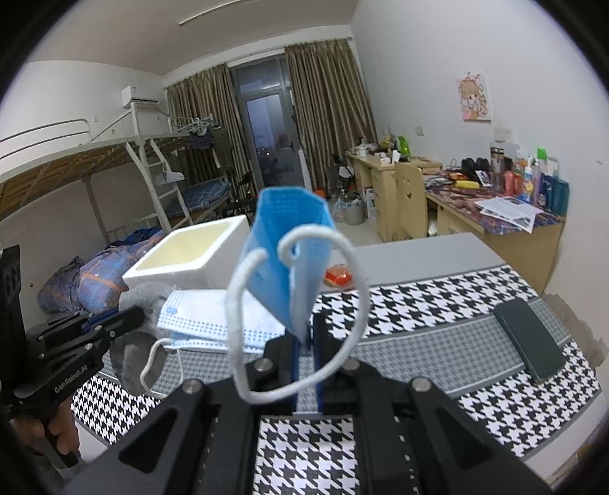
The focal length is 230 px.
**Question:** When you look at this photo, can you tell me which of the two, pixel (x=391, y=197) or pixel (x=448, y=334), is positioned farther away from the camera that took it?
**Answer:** Of pixel (x=391, y=197) and pixel (x=448, y=334), the more distant from the viewpoint is pixel (x=391, y=197).

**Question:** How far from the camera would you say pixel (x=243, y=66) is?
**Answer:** Pixel (x=243, y=66) sits 2.82 m from the camera.

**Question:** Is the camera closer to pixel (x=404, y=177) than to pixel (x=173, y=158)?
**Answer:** yep

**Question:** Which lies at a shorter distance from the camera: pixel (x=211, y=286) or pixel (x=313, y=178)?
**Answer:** For pixel (x=211, y=286) versus pixel (x=313, y=178), closer to the camera is pixel (x=211, y=286).

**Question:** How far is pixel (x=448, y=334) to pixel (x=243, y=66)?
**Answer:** A string stretched from pixel (x=448, y=334) to pixel (x=243, y=66) would measure 4.39 m.

